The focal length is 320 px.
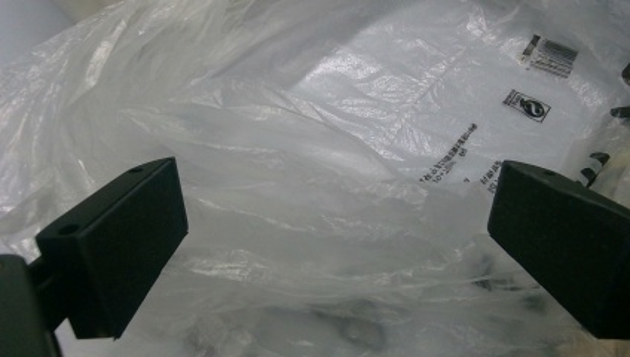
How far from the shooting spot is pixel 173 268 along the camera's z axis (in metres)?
0.107

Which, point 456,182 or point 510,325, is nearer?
point 510,325

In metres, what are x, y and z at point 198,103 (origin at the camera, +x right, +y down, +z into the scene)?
(-0.059, -0.039, 0.166)

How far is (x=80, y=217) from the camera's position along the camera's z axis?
0.199 feet

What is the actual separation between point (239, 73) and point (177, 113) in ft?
0.138

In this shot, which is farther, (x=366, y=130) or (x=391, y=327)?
(x=366, y=130)

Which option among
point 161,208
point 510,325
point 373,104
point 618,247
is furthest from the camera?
point 373,104

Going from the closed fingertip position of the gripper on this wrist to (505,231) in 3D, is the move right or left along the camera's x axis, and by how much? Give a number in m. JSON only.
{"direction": "right", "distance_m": 0.040}

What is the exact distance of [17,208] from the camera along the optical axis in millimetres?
138

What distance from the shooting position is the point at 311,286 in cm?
11.9

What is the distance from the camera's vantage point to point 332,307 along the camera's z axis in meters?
0.118

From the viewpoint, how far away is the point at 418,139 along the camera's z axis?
0.161m

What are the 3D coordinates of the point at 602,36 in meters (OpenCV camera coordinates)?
(0.172, -0.084, 0.190)

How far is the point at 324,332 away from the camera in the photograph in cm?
11.4

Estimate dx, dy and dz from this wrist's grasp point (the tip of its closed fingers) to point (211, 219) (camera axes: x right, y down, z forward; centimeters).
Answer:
(-5.0, 0.9, 1.1)

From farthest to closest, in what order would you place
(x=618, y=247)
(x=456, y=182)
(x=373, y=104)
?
1. (x=373, y=104)
2. (x=456, y=182)
3. (x=618, y=247)

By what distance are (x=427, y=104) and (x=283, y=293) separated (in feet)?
0.403

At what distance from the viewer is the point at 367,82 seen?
0.181 m

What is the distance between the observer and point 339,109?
0.559ft

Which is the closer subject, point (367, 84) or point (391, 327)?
point (391, 327)

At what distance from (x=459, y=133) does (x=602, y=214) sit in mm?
108

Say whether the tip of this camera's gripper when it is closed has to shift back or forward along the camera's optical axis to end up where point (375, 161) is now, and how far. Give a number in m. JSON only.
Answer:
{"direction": "forward", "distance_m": 0.039}

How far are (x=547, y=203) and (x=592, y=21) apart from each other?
0.196 m

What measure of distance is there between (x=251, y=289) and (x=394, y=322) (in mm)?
53

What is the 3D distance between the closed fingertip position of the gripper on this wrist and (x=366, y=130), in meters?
0.061

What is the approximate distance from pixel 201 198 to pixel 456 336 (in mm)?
107

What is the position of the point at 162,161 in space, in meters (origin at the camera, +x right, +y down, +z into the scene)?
(-0.040, -0.004, 0.085)
